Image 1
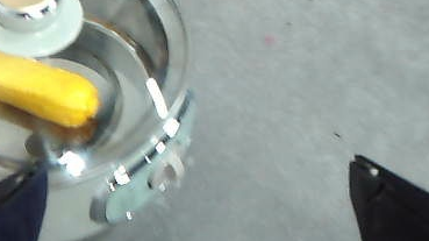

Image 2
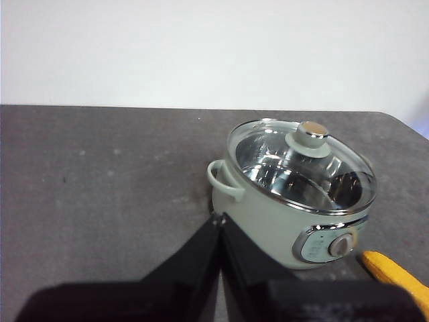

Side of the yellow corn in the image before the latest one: left.
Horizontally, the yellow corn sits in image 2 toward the right.
